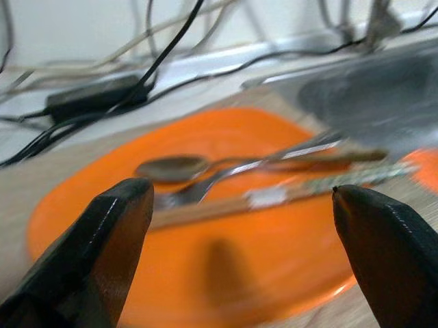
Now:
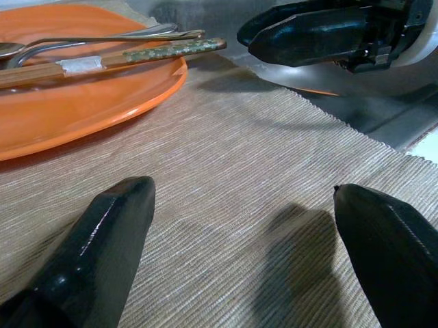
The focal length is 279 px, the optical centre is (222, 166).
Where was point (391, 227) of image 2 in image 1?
on the gripper
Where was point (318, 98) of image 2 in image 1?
out of view
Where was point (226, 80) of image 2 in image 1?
hidden
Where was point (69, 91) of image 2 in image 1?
[256, 225]
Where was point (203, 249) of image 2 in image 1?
out of view
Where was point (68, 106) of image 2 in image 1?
[259, 247]
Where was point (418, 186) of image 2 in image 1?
out of view
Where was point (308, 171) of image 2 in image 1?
out of view
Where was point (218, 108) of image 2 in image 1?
hidden
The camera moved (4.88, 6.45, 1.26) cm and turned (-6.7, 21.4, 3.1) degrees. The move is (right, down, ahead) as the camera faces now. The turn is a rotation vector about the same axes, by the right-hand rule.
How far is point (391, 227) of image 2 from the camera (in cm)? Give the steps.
Match in image 1: it moves with the camera, so can't triangulate
Depth by eye ≈ 6.9 cm
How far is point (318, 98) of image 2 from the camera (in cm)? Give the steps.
Match in image 1: out of view, so can't triangulate
Depth by eye ≈ 19.8 cm
